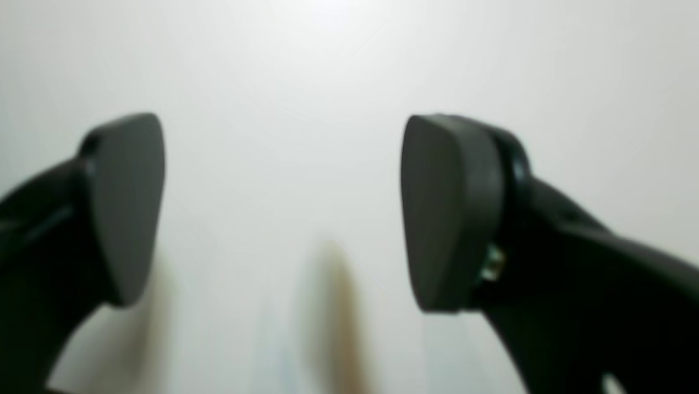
- the spot at x=415, y=331 distance to camera: 20.3 centimeters
- distant one of the spot at x=81, y=386, the spot at x=123, y=280: the spot at x=81, y=386
- the spot at x=223, y=170 camera depth: 19.4 centimeters
- the spot at x=216, y=115 distance to camera: 19.4 centimeters
- lens-to-spot at x=25, y=67 distance: 18.6 centimeters
